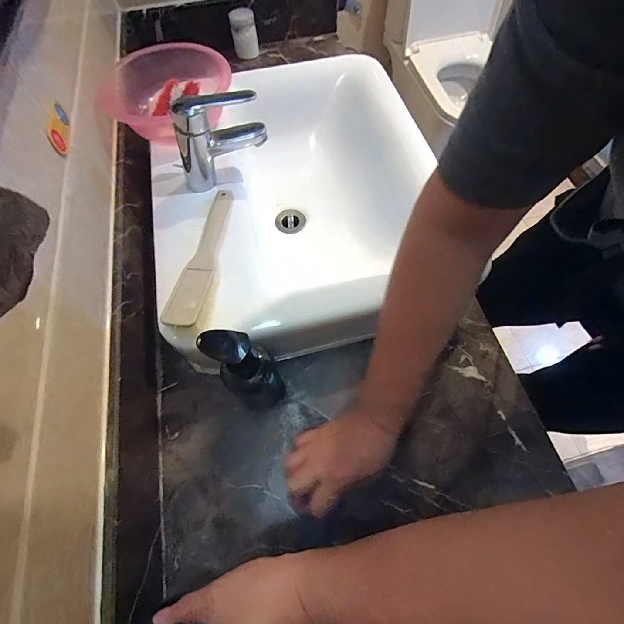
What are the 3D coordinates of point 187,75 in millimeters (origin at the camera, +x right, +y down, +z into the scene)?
(-219, -415, 579)

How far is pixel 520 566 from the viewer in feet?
0.667

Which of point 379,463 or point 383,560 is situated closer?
point 383,560

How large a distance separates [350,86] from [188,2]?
46.2 cm

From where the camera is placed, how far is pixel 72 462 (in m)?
0.306

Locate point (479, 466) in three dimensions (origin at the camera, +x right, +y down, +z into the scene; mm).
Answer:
(213, 197, 420)

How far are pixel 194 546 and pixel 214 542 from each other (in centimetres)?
2.4

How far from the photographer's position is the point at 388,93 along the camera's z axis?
0.629m

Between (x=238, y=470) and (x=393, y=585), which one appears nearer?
(x=393, y=585)

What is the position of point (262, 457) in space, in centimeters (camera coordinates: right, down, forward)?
(-6.4, 18.8, 42.6)

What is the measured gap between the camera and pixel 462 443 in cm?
43.3

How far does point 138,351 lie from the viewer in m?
0.454

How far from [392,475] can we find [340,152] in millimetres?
578

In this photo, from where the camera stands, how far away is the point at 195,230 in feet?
1.557

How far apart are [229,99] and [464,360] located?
47.0cm

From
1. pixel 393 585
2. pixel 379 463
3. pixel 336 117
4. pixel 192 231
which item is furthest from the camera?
pixel 336 117

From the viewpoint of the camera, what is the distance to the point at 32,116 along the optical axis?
339mm

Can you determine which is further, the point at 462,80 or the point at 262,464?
the point at 462,80

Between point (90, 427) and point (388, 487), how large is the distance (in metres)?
0.342

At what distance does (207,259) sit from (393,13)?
1.470m

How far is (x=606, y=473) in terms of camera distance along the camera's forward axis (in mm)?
972

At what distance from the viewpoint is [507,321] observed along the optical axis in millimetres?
683

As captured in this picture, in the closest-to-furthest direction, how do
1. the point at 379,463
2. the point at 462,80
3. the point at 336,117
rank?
the point at 379,463, the point at 336,117, the point at 462,80
